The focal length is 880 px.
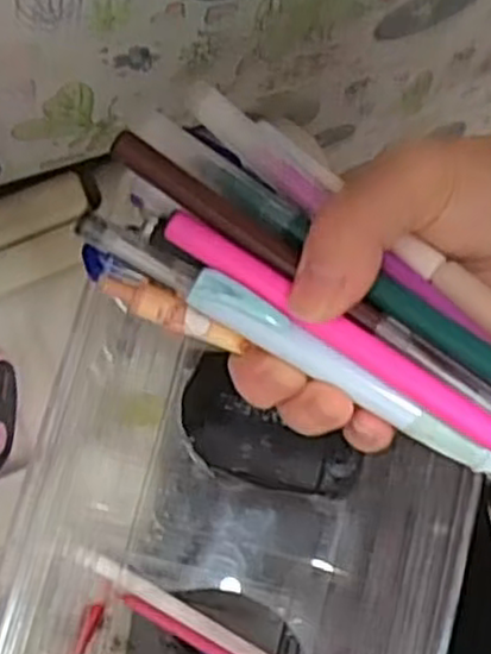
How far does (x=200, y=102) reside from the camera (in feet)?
0.85

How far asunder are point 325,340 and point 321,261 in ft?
0.07

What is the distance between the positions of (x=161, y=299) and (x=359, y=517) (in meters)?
0.12

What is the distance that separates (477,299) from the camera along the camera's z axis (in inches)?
9.80

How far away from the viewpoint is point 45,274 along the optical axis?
40.7 cm

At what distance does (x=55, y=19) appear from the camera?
0.26m

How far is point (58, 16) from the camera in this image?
0.842 feet

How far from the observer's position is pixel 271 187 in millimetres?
254

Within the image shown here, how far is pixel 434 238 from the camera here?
0.25 meters

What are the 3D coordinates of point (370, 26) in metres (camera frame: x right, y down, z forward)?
(0.047, -0.114, 0.344)

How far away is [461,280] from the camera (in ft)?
0.82

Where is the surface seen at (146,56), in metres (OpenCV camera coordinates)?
(-0.033, -0.090, 0.298)

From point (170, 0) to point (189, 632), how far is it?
233mm

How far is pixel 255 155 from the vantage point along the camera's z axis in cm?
25.6

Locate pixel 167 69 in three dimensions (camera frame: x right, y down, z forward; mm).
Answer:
(-27, -89, 310)
